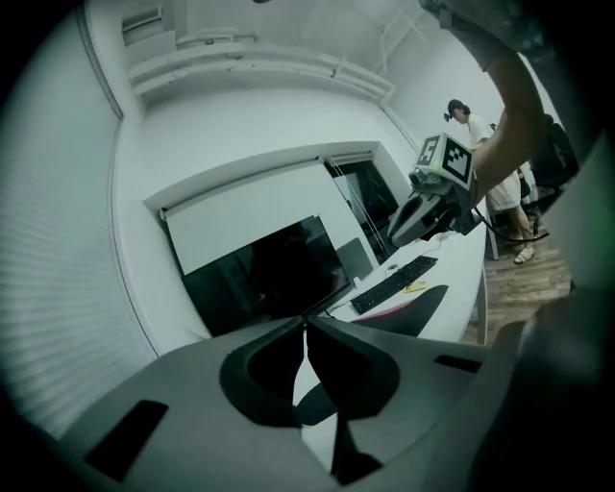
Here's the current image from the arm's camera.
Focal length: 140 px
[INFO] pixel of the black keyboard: (392, 285)
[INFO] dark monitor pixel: (263, 275)
